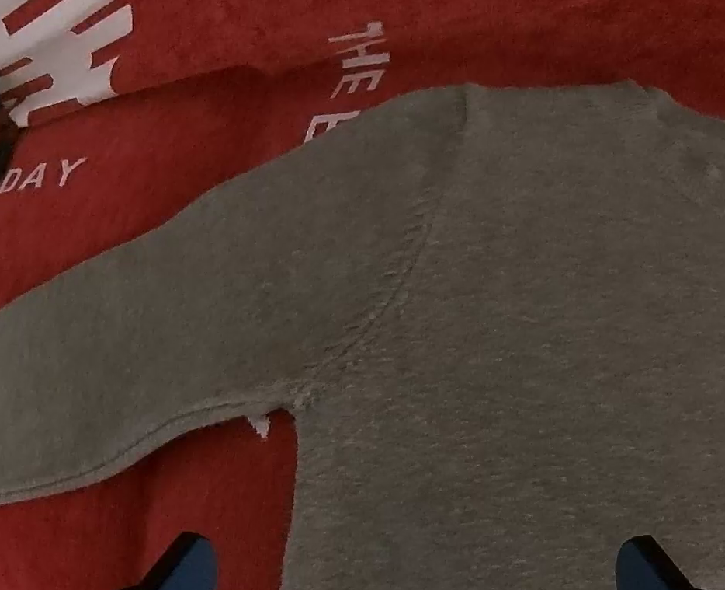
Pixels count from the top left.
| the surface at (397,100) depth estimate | 0.251 m |
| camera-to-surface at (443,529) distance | 0.157 m |
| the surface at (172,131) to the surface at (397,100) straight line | 0.155 m |
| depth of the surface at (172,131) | 0.300 m |
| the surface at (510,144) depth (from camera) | 0.220 m |
